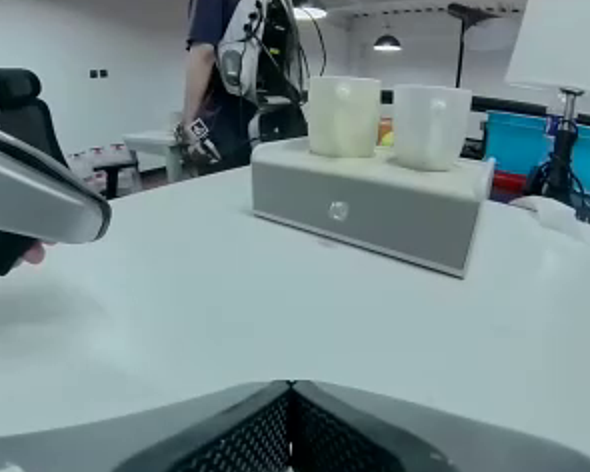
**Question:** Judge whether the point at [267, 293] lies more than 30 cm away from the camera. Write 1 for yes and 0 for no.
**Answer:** 0

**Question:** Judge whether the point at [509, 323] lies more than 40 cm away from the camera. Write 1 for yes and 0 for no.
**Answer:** 0

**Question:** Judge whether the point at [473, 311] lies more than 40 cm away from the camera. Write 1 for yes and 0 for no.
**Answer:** 0

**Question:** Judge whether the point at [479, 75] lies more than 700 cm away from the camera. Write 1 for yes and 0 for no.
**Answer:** 0

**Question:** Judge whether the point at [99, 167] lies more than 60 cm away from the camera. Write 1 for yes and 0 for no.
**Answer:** 1

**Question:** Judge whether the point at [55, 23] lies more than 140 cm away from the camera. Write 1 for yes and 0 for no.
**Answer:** 1

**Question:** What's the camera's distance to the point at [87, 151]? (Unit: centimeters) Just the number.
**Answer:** 306

